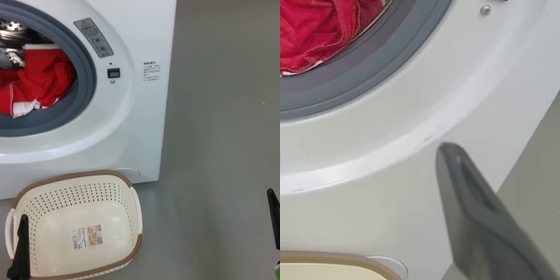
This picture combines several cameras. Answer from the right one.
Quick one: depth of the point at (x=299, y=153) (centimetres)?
40.2 centimetres.
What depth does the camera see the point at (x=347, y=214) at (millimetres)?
447 millimetres.
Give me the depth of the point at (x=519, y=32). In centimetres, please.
35.4 centimetres.
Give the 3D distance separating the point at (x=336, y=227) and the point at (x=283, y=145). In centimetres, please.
12.0 centimetres.
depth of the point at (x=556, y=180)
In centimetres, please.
105.3 centimetres.
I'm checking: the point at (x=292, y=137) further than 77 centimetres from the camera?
No.
